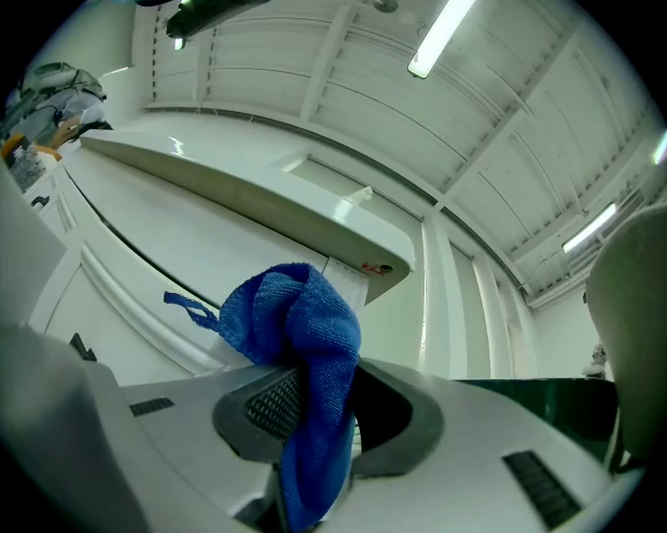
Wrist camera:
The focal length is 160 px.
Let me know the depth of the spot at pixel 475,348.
112.3 cm
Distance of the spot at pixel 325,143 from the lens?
180.7 cm
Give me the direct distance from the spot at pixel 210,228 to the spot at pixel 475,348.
192.1 cm
